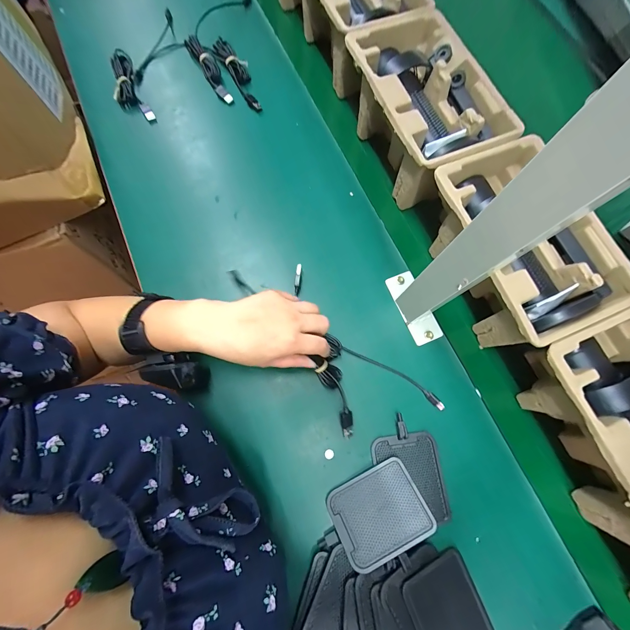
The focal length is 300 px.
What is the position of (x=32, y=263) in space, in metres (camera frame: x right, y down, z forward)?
(-0.405, -0.073, 0.423)

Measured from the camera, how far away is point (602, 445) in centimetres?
27.8

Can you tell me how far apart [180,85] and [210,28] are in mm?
122

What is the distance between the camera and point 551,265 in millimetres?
356

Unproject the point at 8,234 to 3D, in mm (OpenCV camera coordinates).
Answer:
(-396, -104, 381)

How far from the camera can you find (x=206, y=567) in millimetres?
188

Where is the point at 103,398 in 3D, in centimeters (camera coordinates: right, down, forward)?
(-15.9, 6.3, 22.2)

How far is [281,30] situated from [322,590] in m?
0.861

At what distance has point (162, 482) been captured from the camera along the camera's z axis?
0.197 m

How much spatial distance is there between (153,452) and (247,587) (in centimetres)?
11.1

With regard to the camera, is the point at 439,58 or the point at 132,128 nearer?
the point at 439,58

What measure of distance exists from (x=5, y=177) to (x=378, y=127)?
18.31 inches

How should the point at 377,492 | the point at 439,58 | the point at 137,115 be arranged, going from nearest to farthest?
the point at 377,492
the point at 439,58
the point at 137,115

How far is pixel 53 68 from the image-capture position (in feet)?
1.361

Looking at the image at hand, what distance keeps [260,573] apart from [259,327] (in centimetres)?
18.4

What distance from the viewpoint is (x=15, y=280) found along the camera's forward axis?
0.428 metres

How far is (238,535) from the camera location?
21.3cm

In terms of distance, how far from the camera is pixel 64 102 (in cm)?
42.4

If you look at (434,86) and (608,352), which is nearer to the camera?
(608,352)

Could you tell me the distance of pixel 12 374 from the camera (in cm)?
19.6

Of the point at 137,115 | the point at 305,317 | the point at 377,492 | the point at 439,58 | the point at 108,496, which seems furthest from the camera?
the point at 137,115

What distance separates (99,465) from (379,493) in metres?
0.277

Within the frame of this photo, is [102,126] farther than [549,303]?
Yes
